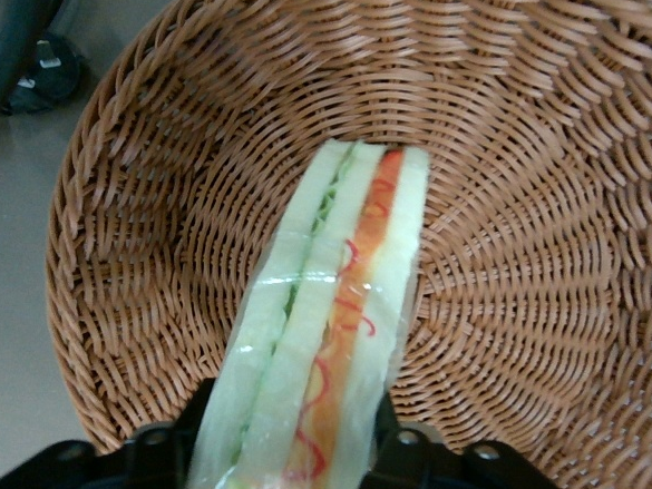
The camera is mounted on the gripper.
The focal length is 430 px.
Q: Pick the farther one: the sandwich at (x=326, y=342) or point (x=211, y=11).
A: Probably point (x=211, y=11).
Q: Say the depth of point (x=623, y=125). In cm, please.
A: About 17.5 centimeters.
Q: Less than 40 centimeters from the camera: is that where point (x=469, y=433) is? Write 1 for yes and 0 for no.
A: 1
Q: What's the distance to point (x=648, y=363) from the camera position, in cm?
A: Somewhere near 19.0 centimeters.
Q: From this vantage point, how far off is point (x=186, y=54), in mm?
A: The depth is 169 millimeters.
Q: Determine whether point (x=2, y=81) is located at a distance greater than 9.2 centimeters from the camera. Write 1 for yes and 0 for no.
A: 1
